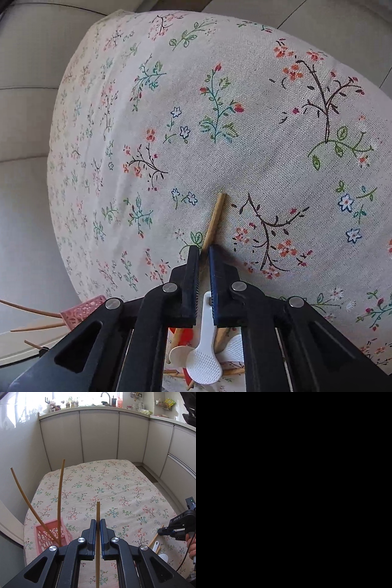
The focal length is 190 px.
Tell which is farther away: the spot at 259,86 or the spot at 75,250.
[A] the spot at 259,86
[B] the spot at 75,250
Answer: B
Find the depth of the spot at 310,112.
[A] 0.030 m
[B] 0.076 m
[C] 0.121 m
[D] 0.048 m
Answer: B
Could you work out the distance between the spot at 310,112 and the spot at 131,269?
[A] 0.545 m
[B] 0.225 m
[C] 0.350 m
Answer: B
Which is closest to the camera between the spot at 101,107 and the spot at 185,308?
[A] the spot at 101,107
[B] the spot at 185,308
Answer: B
